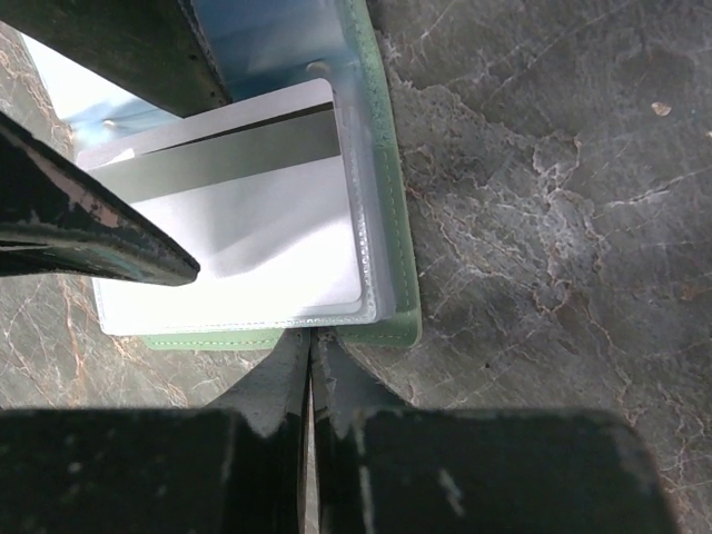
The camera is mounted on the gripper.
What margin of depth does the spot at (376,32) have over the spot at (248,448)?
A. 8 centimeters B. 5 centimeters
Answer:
A.
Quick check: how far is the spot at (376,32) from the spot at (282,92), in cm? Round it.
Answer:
3 centimeters.
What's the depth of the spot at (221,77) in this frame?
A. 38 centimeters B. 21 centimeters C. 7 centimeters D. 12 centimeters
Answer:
D.
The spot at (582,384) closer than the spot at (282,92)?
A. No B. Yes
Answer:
A.
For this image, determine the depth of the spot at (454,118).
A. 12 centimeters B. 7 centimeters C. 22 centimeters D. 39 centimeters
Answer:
A.
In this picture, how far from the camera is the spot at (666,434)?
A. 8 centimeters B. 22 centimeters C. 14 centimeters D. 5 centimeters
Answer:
C.
